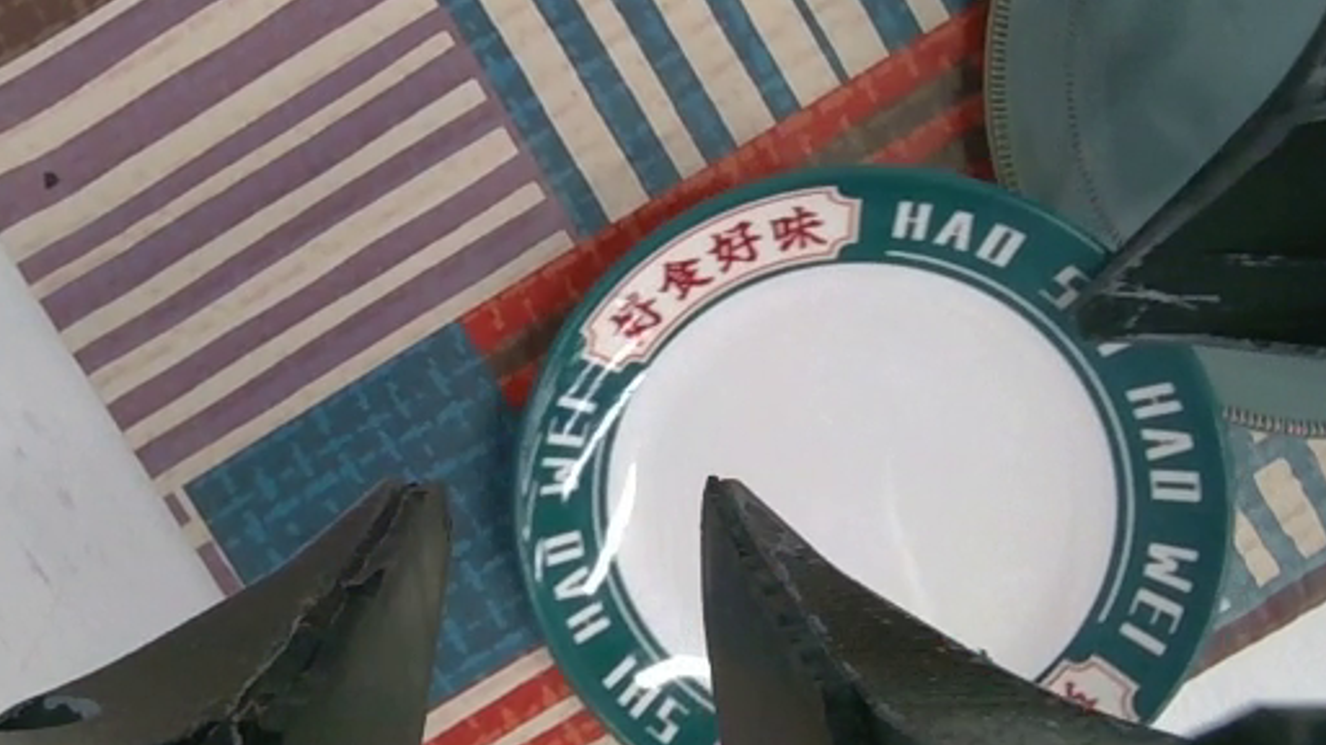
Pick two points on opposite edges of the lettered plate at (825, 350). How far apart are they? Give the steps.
Physical span ≈ 21.3 cm
Edges: (518, 537), (1211, 399)
Apparent span = √((1211 − 518)² + (537 − 399)²) = 707 px
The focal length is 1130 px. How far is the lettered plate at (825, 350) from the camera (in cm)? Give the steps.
Distance from the camera = focal length × physical span / apparent span = 1130 × 21.3 / 707 = 34.0 cm
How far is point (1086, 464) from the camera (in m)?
0.35
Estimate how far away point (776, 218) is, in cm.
33.7
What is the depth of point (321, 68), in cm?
35.3
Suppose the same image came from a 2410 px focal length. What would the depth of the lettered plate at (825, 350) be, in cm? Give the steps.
Distance from the camera = focal length × physical span / apparent span = 2410 × 21.3 / 707 = 72.6 cm
